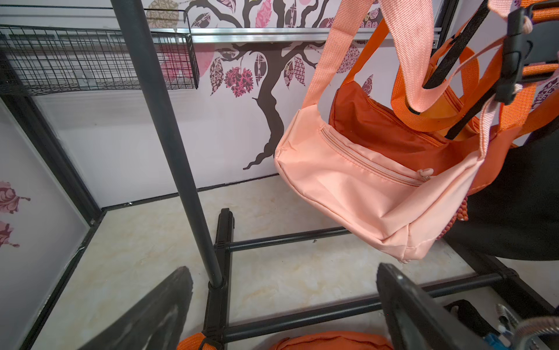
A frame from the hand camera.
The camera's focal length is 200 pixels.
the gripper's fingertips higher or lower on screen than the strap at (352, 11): lower
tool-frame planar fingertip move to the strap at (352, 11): 8.8 centimetres to the right / 14.0 centimetres up
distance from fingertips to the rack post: 19.2 centimetres
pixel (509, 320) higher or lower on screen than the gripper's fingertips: lower
